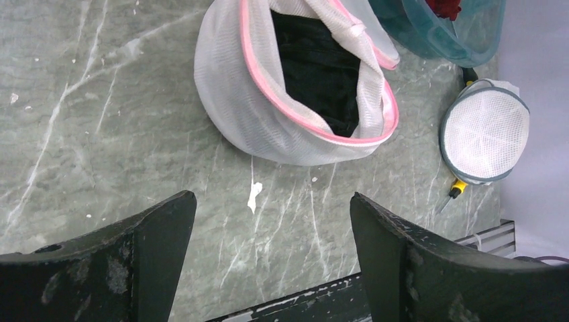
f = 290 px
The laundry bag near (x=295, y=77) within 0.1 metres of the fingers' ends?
no
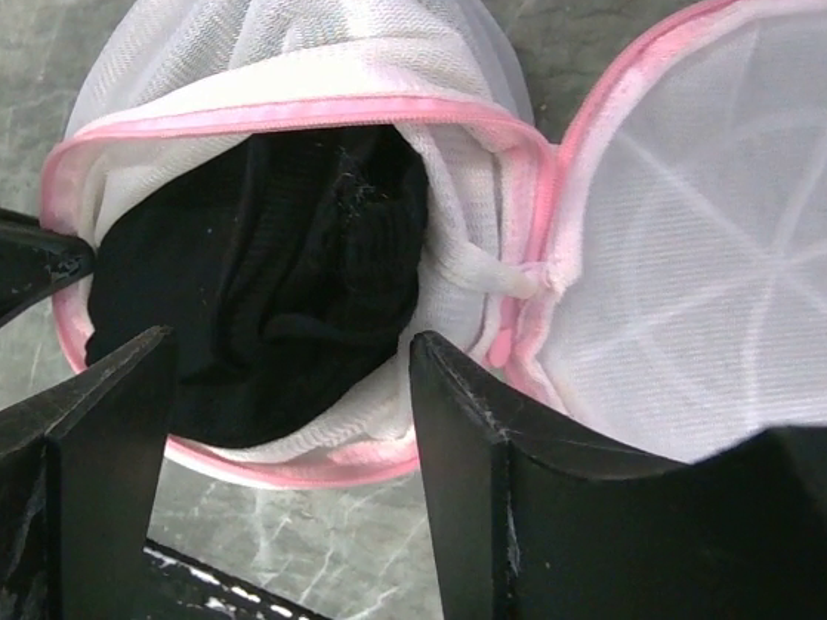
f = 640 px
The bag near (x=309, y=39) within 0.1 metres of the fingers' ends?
yes
